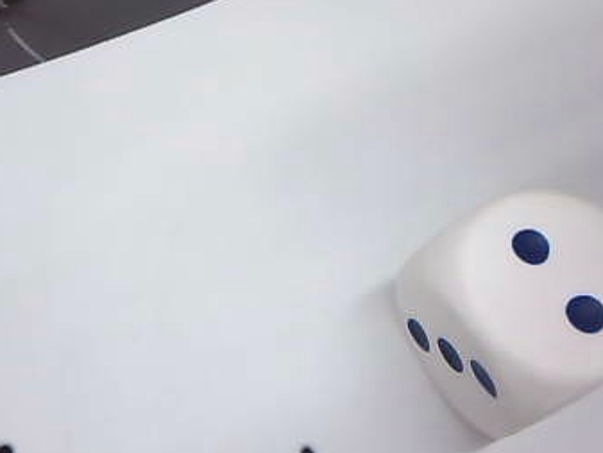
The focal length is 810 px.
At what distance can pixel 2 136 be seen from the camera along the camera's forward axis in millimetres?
420

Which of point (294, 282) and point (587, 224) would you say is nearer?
point (587, 224)

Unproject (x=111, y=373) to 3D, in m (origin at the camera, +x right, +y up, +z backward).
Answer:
(-0.088, -0.068, -0.379)

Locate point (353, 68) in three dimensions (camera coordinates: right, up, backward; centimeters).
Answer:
(3.0, 8.9, -45.8)

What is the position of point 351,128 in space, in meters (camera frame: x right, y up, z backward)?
(0.027, 0.054, -0.442)

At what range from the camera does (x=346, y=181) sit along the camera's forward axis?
430mm

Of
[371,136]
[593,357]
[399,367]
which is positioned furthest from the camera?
[371,136]

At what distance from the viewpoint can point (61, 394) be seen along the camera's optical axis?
373 millimetres

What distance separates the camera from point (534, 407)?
1.078ft

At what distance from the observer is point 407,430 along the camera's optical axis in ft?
1.262

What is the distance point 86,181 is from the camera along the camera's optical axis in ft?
1.362

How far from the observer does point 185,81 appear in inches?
17.50

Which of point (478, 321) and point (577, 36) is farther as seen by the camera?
point (577, 36)

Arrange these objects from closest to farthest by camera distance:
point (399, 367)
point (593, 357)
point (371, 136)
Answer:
1. point (593, 357)
2. point (399, 367)
3. point (371, 136)

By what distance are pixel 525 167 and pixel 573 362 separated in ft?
0.487

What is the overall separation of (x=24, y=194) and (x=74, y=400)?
0.358 ft

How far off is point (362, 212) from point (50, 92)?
0.182 meters

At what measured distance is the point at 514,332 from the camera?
12.71 inches

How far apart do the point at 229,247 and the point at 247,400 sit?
7.5 cm

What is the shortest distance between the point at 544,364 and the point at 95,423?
19.4 cm

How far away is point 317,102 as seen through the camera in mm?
446

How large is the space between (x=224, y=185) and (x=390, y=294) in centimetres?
10.1

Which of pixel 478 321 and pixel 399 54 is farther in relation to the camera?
pixel 399 54
